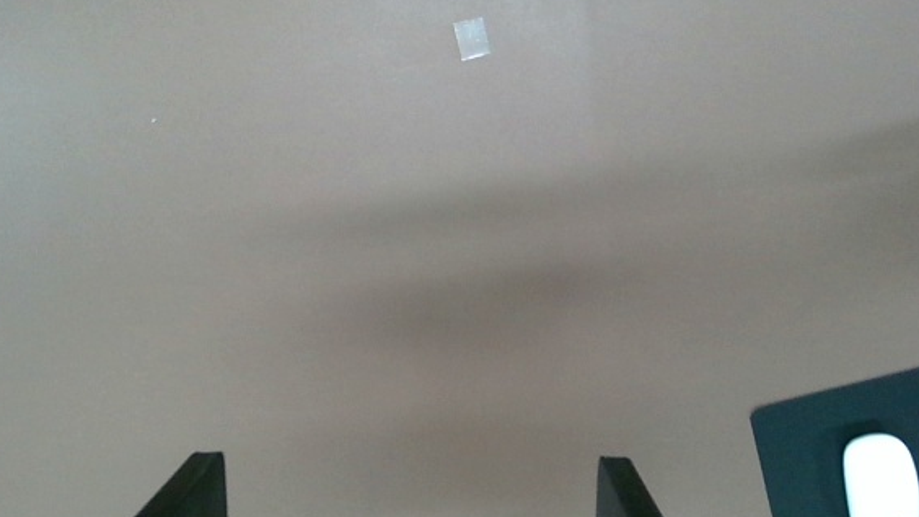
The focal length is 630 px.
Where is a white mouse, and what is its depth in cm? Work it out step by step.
Pixel: (882, 490)
Edge pixels: (846, 494), (917, 482)
Apparent span = √((917 − 846)² + (494 − 482)²) = 72 px
Physical span ≈ 6.0 cm
Distance from the camera = focal length × physical span ÷ apparent span = 630 × 6.0 ÷ 72 = 52.5 cm
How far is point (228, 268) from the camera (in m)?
0.56
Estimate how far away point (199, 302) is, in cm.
57.3
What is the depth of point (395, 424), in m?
0.59
